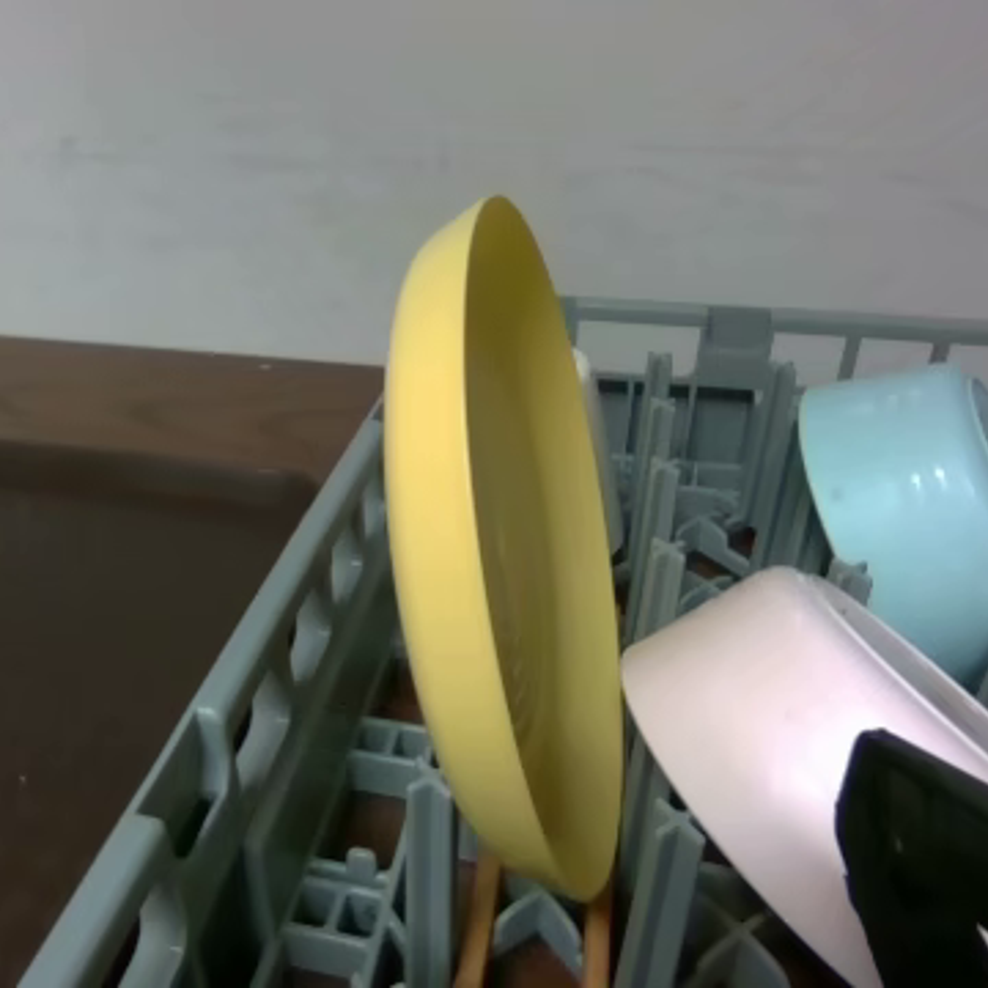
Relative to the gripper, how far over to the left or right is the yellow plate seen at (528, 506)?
About 0.049 metres right.
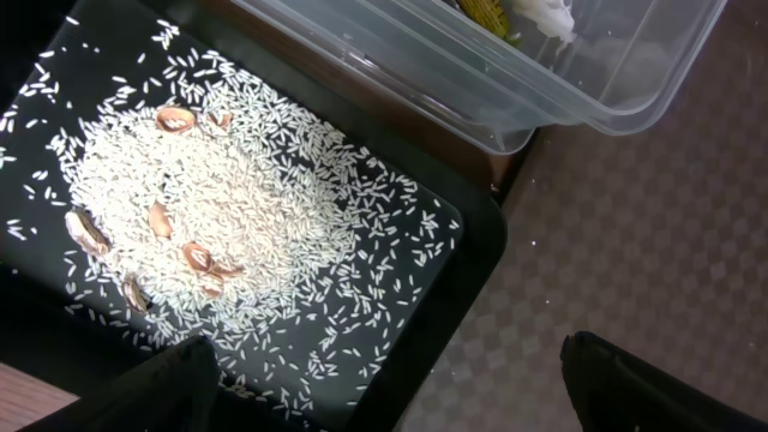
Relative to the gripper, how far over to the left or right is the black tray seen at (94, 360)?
About 0.157 metres left.
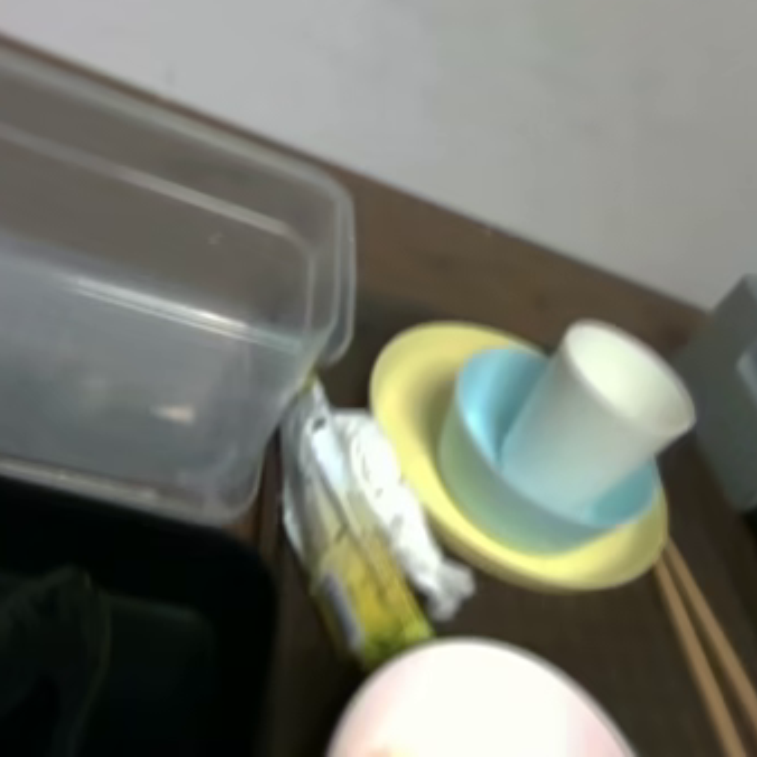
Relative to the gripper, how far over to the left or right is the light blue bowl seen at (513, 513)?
About 0.034 metres right.
